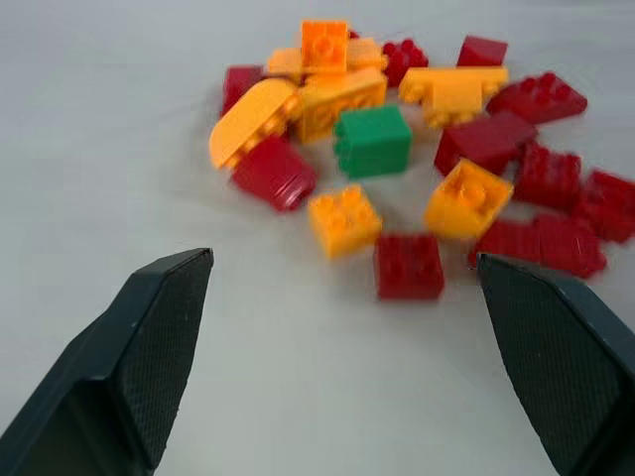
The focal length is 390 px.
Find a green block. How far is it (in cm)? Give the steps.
Position in the image: (373, 138)
Opposite edges: (333, 147), (411, 136)
Size in pixels = sqrt((411 - 333)^2 + (147 - 136)^2) = 79 px
Actual size: about 4.8 cm
Distance = focal length * actual size / size in pixels = 390 * 4.8 / 79 = 23.7 cm
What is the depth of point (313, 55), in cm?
26.6
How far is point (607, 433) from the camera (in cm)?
6.0
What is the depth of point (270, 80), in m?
0.25
